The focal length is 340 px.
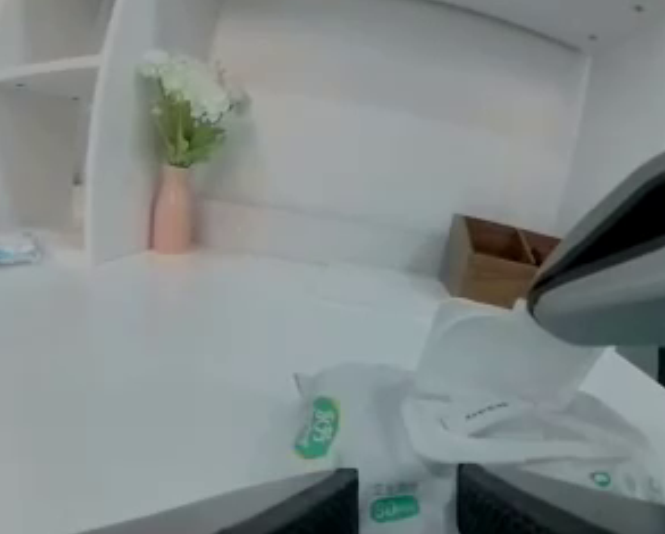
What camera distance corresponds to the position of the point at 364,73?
56.4cm

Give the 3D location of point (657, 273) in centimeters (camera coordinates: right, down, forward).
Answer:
(9.3, -0.1, 7.2)

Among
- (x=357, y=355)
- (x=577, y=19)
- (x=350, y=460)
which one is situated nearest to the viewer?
(x=350, y=460)

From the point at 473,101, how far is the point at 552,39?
209 millimetres

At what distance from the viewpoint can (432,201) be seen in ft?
1.913

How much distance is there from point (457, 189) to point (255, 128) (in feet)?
1.216

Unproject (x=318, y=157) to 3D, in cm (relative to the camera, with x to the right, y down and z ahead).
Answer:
(-2.7, -18.9, 59.7)

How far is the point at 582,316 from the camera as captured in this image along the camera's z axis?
93mm

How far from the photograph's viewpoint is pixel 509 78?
52.8cm

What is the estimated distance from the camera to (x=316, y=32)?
56.1 centimetres

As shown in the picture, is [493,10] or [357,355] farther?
[493,10]

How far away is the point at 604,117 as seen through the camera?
0.442 metres

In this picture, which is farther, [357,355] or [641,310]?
[357,355]

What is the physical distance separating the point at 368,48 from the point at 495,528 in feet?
2.181

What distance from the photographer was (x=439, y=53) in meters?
0.540

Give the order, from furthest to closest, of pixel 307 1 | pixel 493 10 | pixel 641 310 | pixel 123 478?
pixel 307 1 > pixel 493 10 > pixel 123 478 > pixel 641 310

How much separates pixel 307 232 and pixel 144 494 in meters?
0.511

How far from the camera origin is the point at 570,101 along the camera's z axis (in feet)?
1.692

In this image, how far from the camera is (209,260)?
1.719 ft

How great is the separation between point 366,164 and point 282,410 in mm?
479

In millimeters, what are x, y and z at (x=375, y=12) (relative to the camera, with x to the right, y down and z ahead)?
(57, -451, 541)

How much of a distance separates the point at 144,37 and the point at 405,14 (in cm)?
41.5

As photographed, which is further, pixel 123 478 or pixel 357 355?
pixel 357 355
